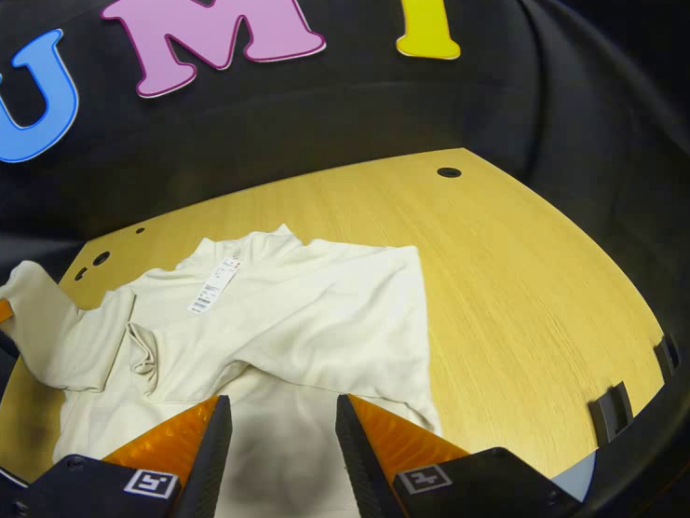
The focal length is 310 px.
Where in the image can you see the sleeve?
[45,322]

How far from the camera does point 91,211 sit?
0.533 m

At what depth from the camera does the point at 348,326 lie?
0.317 m

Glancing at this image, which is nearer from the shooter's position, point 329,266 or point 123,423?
point 123,423

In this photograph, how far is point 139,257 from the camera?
53.1 centimetres

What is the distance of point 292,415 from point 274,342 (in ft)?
0.279

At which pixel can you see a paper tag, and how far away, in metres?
[213,283], 0.424 metres

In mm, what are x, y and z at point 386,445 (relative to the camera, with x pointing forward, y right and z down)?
(95, 22, 81)

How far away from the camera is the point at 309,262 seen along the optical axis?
438mm

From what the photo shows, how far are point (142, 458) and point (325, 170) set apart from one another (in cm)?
73.5

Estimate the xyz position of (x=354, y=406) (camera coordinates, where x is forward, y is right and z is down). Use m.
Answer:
(0.132, 0.009, 0.082)

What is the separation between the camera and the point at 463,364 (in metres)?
0.286

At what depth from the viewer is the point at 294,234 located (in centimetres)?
52.1

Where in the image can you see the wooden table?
(539, 304)

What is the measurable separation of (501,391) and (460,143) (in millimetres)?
735

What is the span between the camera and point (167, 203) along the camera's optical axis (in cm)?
62.4

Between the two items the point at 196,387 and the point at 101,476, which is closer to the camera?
the point at 101,476

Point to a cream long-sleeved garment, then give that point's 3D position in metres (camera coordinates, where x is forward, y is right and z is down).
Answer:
[317,322], at (0.316, -0.029, 0.078)

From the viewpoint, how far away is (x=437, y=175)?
641mm

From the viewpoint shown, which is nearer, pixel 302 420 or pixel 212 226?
pixel 302 420

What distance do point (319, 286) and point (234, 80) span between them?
453 millimetres
